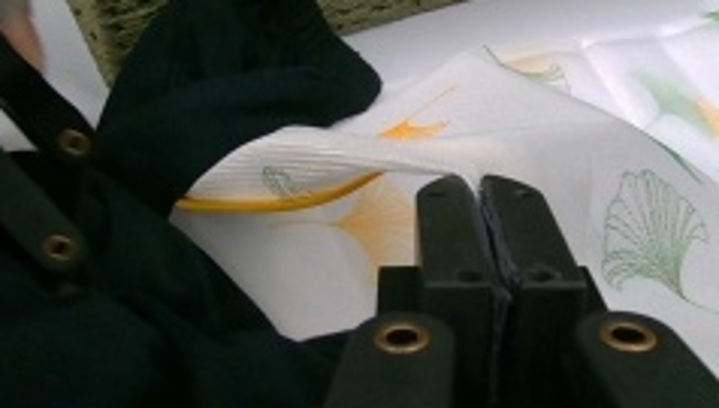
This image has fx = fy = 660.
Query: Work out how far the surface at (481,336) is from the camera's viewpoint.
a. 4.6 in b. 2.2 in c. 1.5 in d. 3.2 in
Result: d
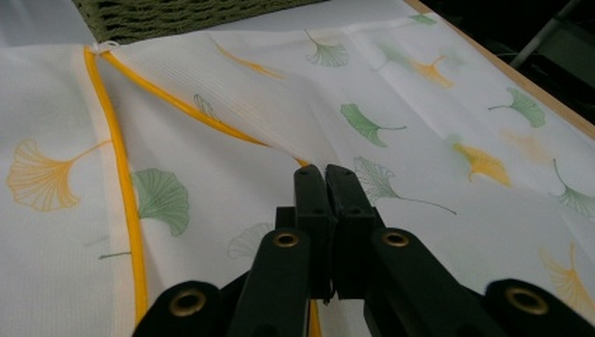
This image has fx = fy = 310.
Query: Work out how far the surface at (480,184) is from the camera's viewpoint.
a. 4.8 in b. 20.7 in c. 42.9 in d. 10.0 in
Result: d
